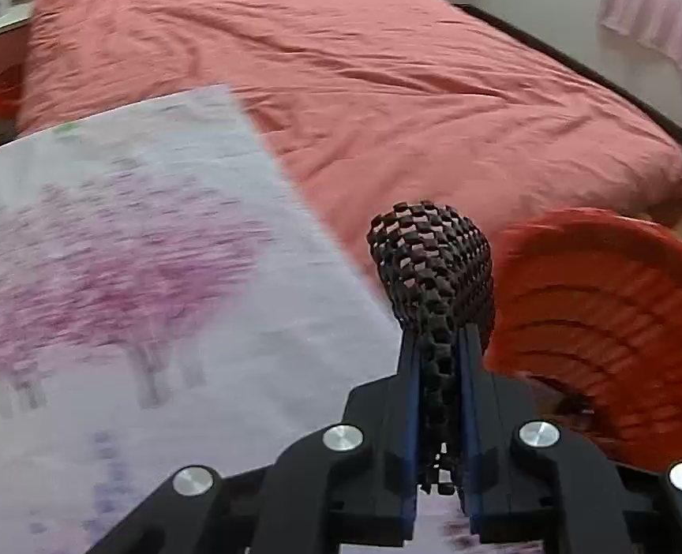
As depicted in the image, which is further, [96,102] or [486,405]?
[96,102]

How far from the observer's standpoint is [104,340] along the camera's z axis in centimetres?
24.5

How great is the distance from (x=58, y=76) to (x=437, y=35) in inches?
41.63

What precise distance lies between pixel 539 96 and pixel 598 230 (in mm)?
826

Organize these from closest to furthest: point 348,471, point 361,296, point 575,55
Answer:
point 348,471 → point 361,296 → point 575,55

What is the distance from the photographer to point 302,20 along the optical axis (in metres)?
1.26

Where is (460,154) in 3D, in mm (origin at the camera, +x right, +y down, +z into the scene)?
(209, -217, 819)

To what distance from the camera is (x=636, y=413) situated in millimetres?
417

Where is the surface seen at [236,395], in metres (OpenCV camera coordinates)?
(-0.053, 0.058, 0.231)

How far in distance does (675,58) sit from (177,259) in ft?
8.01

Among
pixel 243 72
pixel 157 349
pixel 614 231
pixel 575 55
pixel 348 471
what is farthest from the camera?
pixel 575 55

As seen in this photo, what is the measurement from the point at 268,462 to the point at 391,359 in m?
0.08

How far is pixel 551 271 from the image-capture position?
37.5 cm

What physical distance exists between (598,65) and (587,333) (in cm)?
242.6

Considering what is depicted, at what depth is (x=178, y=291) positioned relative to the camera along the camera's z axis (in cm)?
27.2

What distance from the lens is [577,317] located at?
419 mm

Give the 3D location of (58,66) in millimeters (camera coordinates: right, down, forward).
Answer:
(-771, -504, 1020)

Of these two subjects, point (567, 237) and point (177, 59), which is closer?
point (567, 237)

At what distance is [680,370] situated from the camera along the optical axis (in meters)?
0.36

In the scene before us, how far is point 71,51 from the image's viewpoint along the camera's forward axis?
1056mm

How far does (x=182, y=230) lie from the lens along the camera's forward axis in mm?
305

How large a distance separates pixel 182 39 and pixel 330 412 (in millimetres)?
1208
